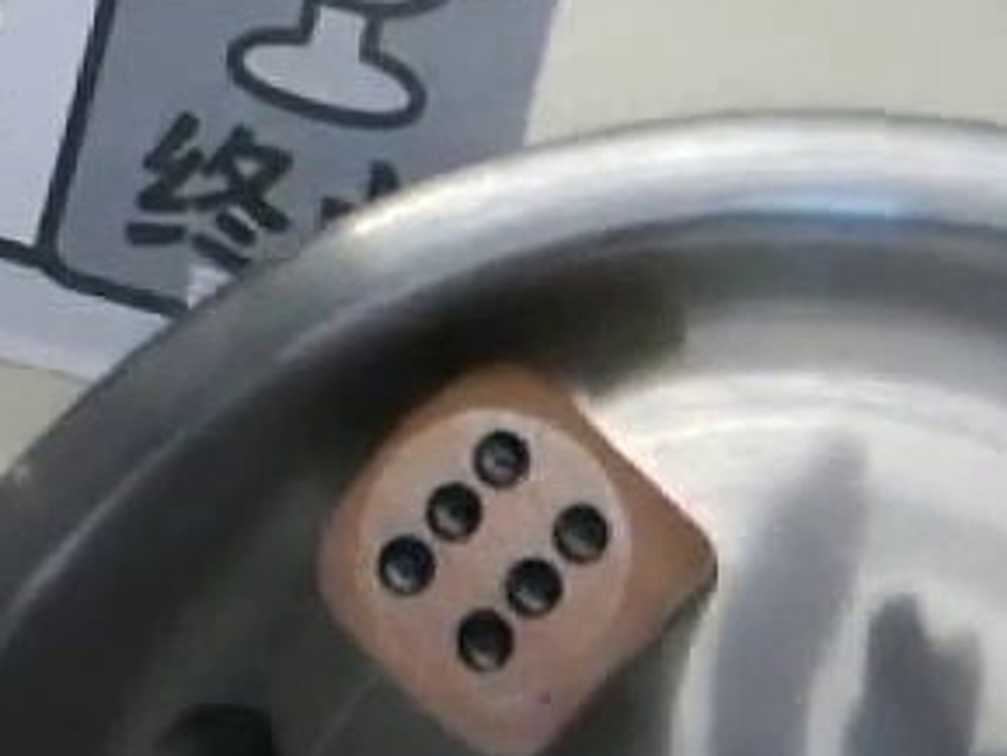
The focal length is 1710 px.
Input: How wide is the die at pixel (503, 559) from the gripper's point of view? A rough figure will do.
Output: ~1 in
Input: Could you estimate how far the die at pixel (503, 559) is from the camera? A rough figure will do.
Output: ~6 in
